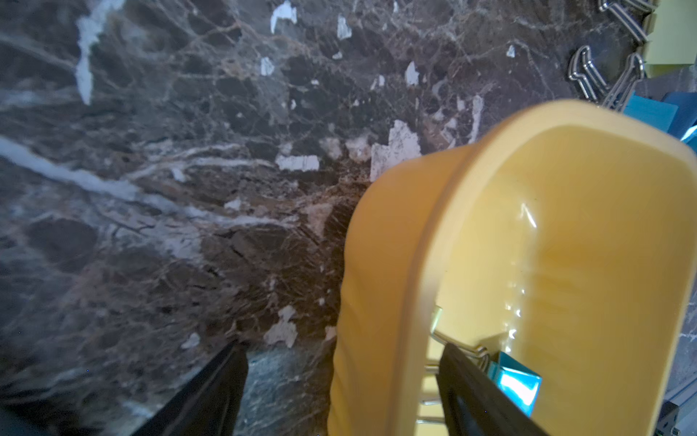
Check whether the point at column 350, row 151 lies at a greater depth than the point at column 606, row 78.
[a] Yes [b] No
b
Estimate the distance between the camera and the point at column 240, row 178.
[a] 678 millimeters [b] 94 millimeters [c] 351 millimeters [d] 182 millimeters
b
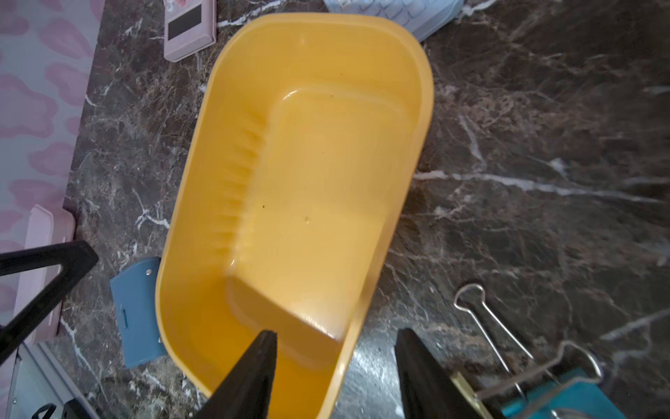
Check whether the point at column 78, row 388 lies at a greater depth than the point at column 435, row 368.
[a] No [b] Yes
b
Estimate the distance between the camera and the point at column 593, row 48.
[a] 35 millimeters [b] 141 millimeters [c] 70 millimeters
b
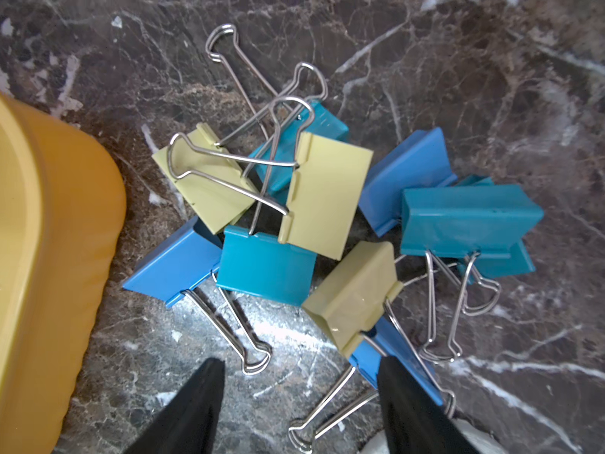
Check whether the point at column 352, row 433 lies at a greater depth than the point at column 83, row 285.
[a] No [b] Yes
b
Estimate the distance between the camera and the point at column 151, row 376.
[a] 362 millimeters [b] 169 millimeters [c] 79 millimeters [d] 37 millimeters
b
